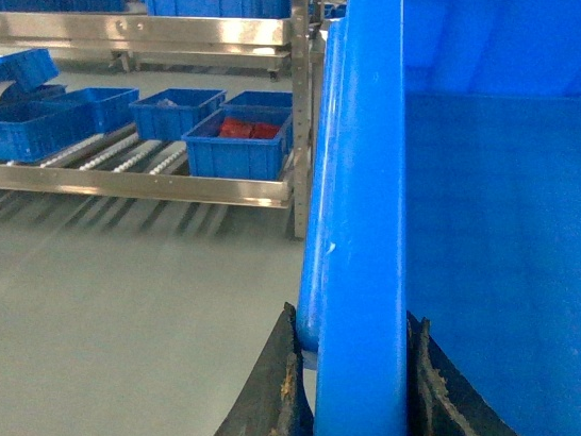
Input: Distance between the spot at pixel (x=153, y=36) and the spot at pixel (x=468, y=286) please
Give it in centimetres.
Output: It comes to 132.2 cm.
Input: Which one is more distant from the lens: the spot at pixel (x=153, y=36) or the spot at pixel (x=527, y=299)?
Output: The spot at pixel (x=153, y=36) is farther.
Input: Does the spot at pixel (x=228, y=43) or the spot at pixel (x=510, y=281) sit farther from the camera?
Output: Probably the spot at pixel (x=228, y=43).
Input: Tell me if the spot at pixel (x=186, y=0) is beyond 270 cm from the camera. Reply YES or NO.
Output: NO
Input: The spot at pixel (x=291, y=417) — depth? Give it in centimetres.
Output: That's 6.6 cm.
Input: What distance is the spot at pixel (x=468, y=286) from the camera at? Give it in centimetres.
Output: About 23.7 cm from the camera.
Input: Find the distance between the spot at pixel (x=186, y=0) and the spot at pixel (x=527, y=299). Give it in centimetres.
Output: Close to 130.1 cm.
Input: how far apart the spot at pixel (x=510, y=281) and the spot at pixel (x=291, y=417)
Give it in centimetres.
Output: Around 21.1 cm.
